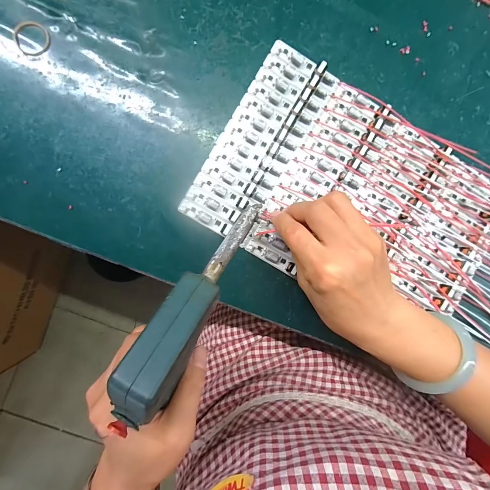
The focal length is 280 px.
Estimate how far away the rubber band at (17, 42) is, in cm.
26.1
